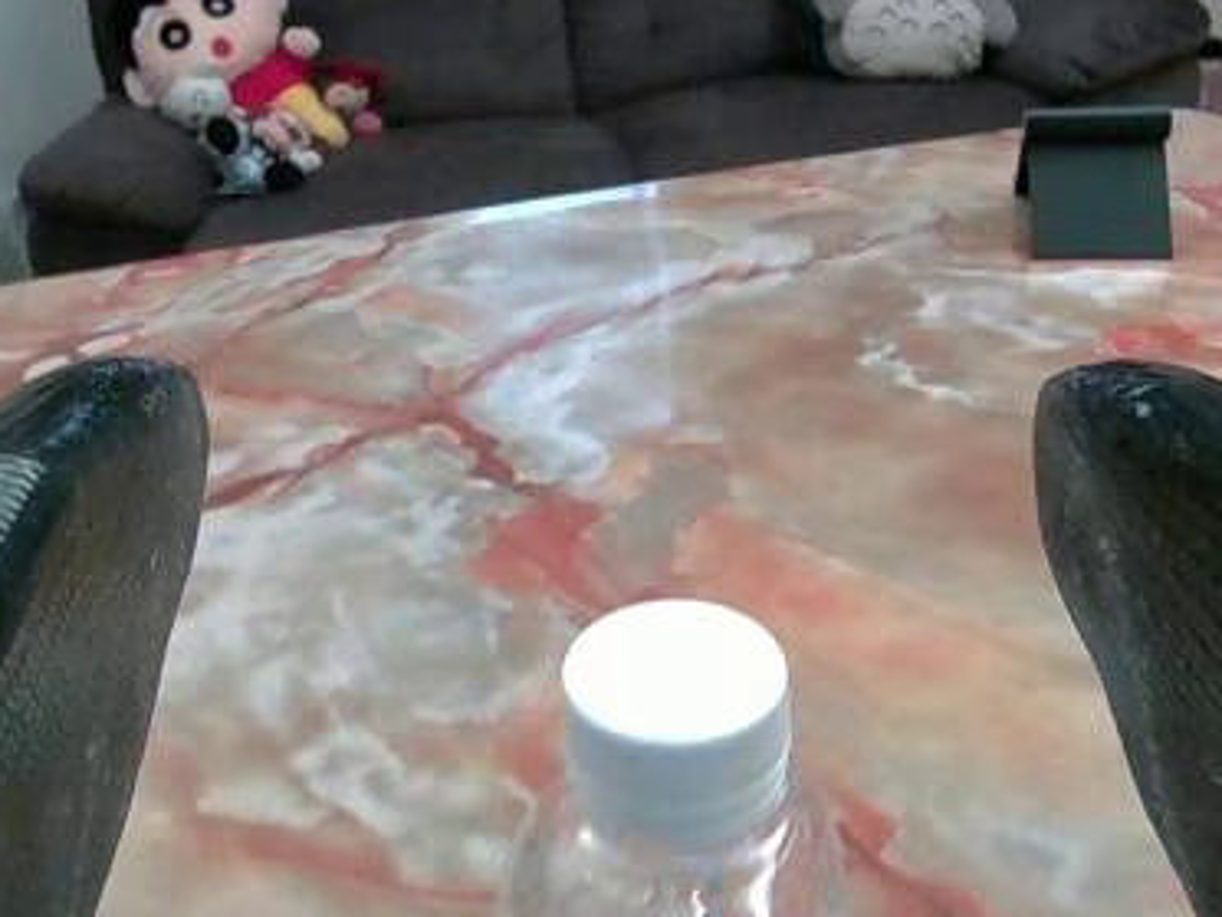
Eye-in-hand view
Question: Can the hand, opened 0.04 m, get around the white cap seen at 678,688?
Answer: Yes.

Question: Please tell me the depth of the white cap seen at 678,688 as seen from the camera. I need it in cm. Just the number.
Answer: 16.8

